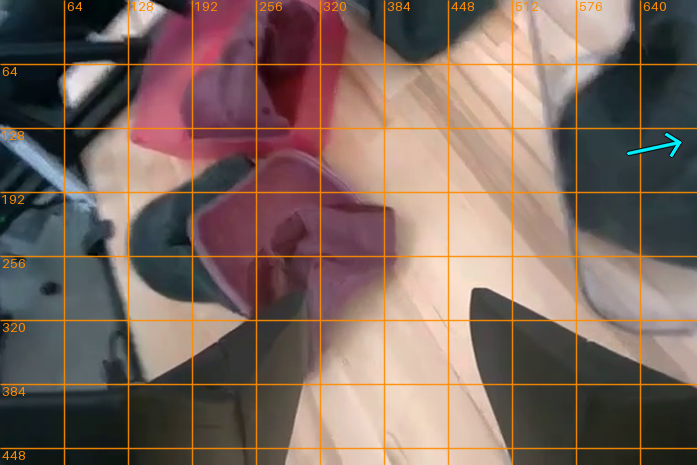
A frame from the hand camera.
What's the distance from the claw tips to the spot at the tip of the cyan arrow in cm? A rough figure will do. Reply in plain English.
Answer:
The gap between the jaw tips and the spot at the tip of the cyan arrow is about 24 cm.
